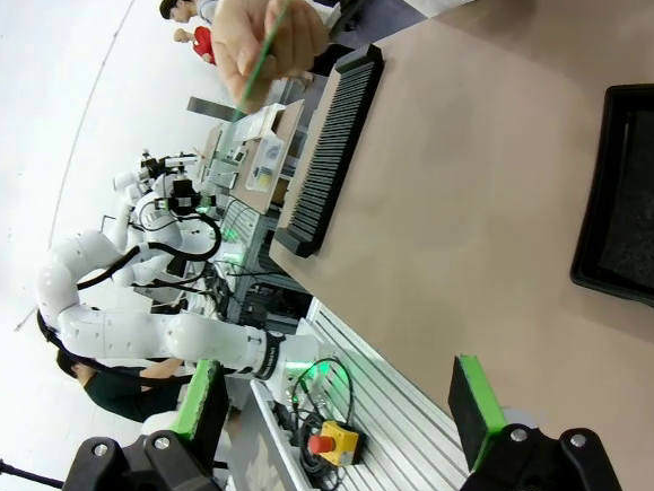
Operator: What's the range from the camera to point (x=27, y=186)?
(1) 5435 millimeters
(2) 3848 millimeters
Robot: 2
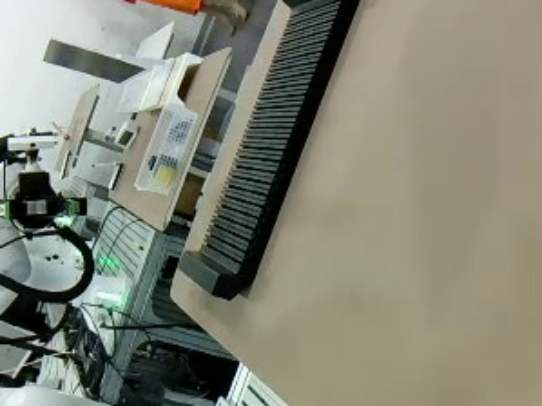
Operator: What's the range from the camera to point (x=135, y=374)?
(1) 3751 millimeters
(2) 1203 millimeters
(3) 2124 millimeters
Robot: 3
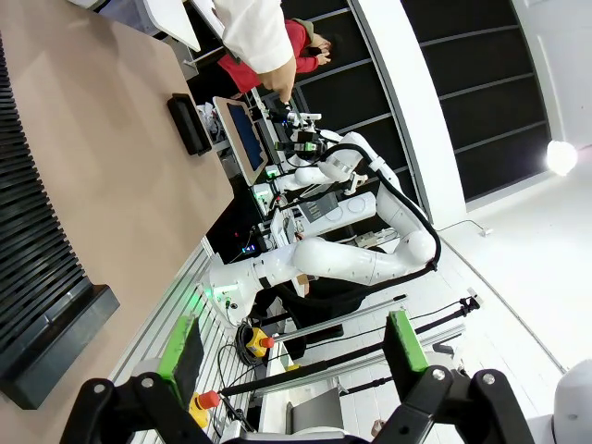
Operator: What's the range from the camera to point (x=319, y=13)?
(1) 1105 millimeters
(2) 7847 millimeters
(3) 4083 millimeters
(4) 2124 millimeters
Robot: 3
